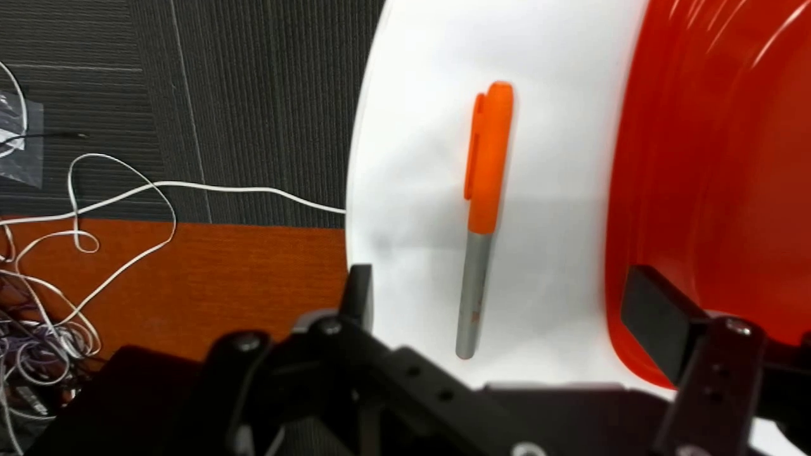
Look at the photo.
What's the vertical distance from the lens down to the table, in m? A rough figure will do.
approximately 0.20 meters
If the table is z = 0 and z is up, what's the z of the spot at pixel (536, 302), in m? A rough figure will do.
approximately 0.00 meters
